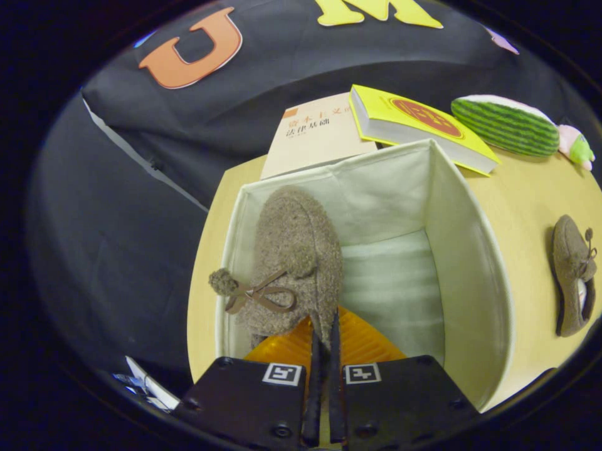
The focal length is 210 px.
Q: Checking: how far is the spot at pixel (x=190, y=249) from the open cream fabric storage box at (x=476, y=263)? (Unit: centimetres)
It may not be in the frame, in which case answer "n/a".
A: 80.5 cm
